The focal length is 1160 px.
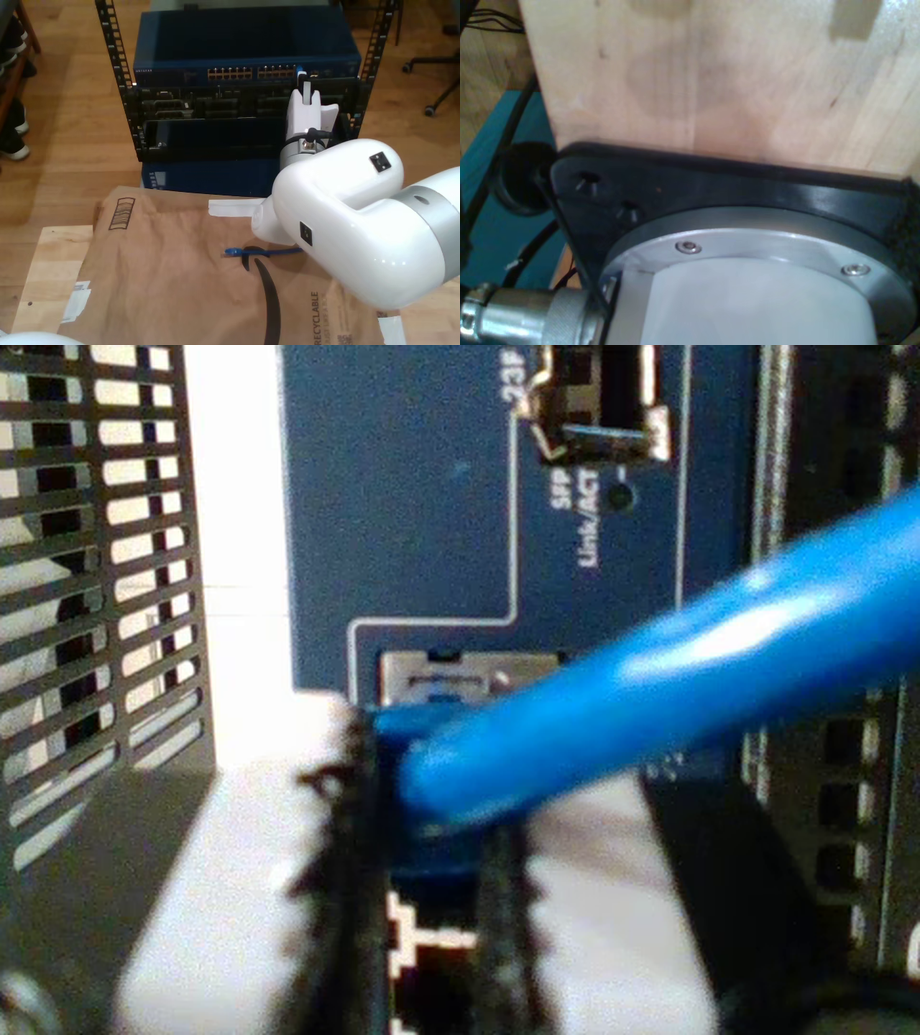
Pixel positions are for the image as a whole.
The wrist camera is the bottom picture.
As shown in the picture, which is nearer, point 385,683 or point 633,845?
point 633,845

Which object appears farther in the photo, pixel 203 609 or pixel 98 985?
pixel 203 609

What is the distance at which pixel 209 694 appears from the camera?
54.4 centimetres

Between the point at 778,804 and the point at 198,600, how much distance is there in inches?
17.64

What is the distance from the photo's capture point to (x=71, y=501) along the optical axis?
15.77 inches

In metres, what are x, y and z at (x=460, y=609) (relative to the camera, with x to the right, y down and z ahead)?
(0.000, -0.008, 0.115)

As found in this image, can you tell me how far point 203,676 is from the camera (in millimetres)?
536

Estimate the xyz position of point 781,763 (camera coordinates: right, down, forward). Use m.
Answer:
(0.029, 0.007, 0.107)

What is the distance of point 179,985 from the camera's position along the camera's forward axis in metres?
0.067

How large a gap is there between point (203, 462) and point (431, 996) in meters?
0.458

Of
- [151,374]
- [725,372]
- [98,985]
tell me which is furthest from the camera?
[151,374]

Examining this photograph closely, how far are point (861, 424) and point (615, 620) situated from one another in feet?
0.092

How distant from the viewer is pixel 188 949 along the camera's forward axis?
0.070 meters

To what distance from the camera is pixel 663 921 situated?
7.2 cm

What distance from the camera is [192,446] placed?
0.532 m

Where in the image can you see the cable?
(734,655)

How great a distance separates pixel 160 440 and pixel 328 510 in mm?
417

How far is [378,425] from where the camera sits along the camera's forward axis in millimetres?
112
